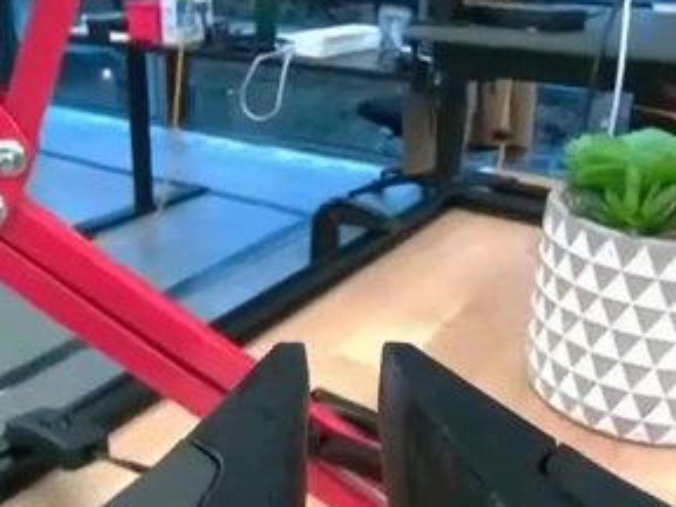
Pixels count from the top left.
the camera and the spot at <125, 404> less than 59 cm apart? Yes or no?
yes

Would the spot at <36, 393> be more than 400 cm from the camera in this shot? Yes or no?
no

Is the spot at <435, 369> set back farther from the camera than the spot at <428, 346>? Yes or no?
no

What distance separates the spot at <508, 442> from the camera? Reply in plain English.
Around 7.5 cm.

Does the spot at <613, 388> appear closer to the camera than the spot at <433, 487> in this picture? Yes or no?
no

